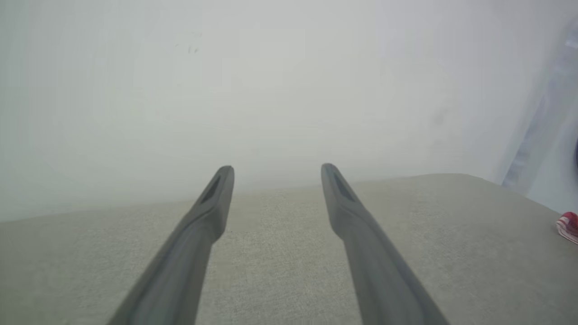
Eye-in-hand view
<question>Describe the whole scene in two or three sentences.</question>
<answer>Two grey gripper fingers reach in from the bottom of the view over a plain, greyish-beige surface. Behind it is a pale, mostly bare wall. At the right edge there is a small red and white item, with a pale, slanted strip above it.</answer>
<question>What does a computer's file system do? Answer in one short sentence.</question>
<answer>It organizes how files are stored and found on a drive.</answer>
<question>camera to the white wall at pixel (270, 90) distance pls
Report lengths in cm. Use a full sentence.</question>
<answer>From the viewpoint of this photo, the white wall at pixel (270, 90) is 51.7 centimeters away.</answer>
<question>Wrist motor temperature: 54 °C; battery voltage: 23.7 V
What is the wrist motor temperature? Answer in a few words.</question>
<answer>54 °C</answer>
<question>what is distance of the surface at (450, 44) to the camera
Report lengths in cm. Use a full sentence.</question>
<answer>The surface at (450, 44) appears at a camera distance of 61.5 centimeters.</answer>
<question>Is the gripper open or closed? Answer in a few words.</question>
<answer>It is open.</answer>
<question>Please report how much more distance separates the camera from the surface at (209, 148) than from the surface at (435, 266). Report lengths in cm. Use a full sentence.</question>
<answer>Seen from the camera, the surface at (209, 148) lies further off than the surface at (435, 266) by about 25.5 centimeters.</answer>
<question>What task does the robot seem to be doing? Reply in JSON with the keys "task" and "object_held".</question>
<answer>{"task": "unclear; the open gripper is over a mostly empty surface", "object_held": null}</answer>
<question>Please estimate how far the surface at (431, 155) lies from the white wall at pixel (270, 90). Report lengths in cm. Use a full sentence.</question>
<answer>Taking depth into account, the surface at (431, 155) and the white wall at pixel (270, 90) are 59.9 centimeters apart.</answer>
